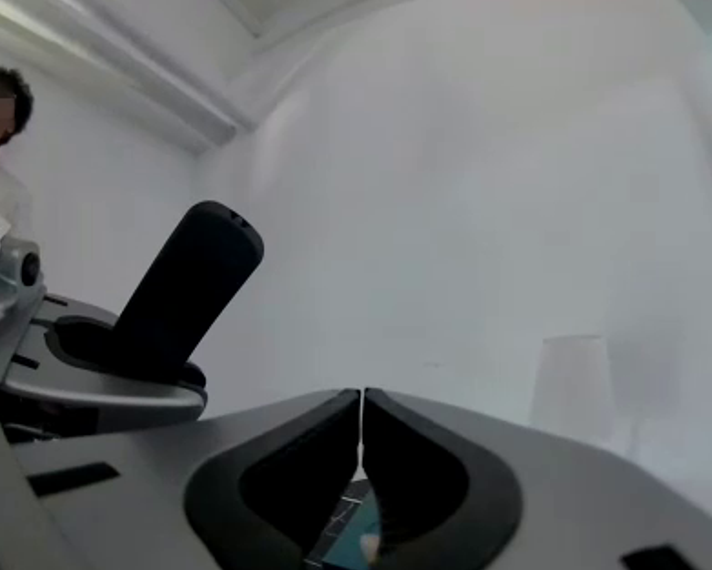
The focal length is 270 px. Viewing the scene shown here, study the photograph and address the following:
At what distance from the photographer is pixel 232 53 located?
137.1 cm

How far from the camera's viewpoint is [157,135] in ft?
3.703

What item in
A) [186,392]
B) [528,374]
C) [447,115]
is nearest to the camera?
[186,392]

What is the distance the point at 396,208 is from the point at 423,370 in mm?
454

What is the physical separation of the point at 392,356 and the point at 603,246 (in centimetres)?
60.7

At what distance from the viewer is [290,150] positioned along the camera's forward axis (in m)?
0.985

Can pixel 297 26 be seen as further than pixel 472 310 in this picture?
Yes

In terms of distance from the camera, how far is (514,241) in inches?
24.26

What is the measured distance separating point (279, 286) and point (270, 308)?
0.084 m

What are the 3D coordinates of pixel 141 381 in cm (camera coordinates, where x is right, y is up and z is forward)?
(-12.1, -5.7, 13.2)

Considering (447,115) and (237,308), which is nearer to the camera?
(447,115)

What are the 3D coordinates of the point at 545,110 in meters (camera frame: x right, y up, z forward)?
(0.537, 0.486, 0.585)

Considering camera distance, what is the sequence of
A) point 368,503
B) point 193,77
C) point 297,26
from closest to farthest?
point 368,503 → point 193,77 → point 297,26

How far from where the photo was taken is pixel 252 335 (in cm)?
96.9

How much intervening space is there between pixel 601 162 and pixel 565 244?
256 mm

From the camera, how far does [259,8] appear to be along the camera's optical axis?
1375 millimetres

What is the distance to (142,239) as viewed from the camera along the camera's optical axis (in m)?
1.121

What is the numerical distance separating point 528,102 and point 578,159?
226 mm

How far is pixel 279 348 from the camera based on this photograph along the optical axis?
906mm

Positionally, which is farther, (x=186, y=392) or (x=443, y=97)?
(x=443, y=97)

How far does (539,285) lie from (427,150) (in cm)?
49.1

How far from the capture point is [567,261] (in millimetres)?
555

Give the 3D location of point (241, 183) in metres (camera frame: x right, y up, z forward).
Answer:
(-0.503, 0.434, 1.099)
